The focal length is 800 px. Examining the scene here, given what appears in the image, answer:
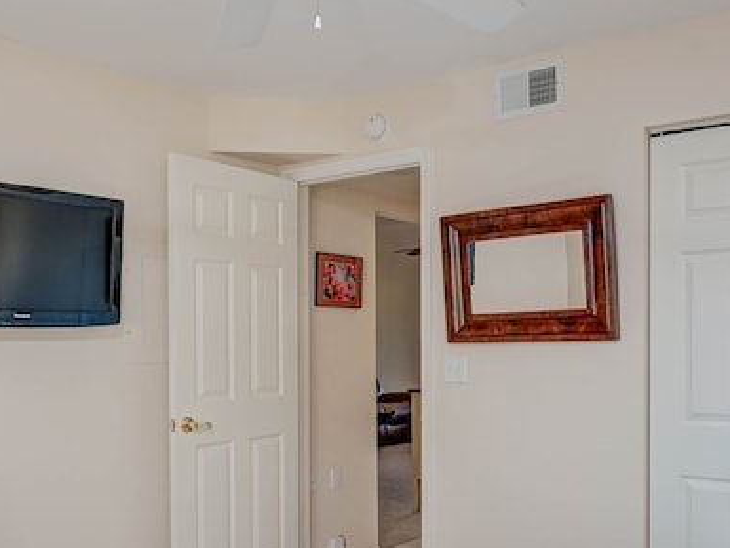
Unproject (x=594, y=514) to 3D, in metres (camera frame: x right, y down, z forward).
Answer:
(0.87, 0.92, 2.96)

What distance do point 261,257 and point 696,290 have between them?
190 cm

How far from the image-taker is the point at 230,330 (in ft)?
11.6

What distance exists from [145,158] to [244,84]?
0.54 m

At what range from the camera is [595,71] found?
3.07 metres

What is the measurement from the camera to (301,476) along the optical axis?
158 inches

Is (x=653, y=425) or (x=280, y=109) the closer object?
(x=653, y=425)

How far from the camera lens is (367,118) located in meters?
3.71

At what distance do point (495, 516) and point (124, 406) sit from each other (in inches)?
63.4

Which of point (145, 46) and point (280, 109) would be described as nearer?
point (145, 46)

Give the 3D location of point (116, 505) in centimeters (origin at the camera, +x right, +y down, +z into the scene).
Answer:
(-103, 96, 327)

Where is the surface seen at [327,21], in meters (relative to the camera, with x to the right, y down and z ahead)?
(-0.13, -0.89, 2.87)

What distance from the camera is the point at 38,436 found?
9.92ft

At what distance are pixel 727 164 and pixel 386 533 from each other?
3.29 m

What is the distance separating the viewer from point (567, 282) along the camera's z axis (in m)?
3.05

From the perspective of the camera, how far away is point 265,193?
12.3 feet

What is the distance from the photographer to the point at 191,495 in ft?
10.8

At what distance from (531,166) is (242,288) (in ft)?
4.51

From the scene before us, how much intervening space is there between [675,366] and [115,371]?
2.21 metres

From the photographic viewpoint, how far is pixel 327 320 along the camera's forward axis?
4338mm
